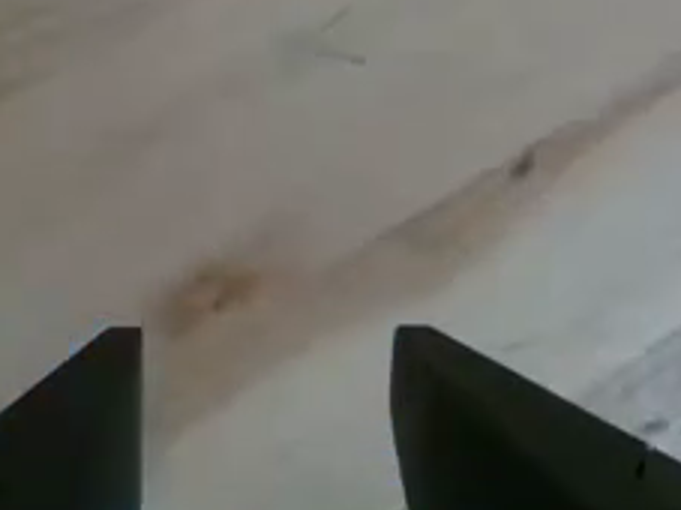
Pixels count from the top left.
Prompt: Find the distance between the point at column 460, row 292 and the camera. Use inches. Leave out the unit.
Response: 6.8

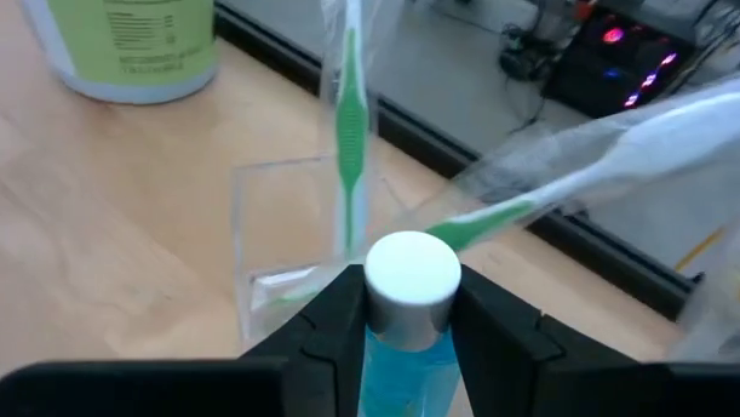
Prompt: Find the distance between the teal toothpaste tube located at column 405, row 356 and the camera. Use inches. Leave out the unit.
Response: 4.1

